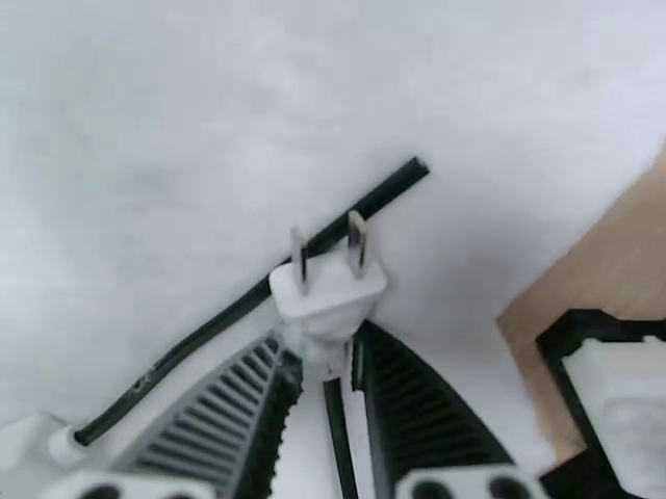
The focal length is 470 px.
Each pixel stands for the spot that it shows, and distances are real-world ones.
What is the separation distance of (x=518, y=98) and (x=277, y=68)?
0.150 feet

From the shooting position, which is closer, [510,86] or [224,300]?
[510,86]

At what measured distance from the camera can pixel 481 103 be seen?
91 millimetres

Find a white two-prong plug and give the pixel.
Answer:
(328, 294)

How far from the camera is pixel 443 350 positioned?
0.453 ft

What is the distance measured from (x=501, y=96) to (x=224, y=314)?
86 mm

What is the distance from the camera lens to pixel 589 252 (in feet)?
0.37

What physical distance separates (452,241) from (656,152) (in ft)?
0.14

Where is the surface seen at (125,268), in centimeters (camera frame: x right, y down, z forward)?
(-5.0, 0.7, 12.0)

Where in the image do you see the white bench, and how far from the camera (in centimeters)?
(157, 125), 9.5 centimeters

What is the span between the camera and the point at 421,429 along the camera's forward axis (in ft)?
0.31

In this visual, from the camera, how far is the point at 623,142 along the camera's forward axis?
0.10 meters

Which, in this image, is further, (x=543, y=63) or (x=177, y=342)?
(x=177, y=342)

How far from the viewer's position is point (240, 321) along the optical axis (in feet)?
0.43

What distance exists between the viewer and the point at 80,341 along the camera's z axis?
0.14m

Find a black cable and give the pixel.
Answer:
(313, 244)

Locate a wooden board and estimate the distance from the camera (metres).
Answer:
(598, 274), 0.117 metres

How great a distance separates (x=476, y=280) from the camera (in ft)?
0.39

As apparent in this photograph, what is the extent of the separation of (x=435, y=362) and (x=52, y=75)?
0.12 m

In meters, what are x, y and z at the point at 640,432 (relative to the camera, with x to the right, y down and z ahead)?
(0.078, 0.047, 0.116)
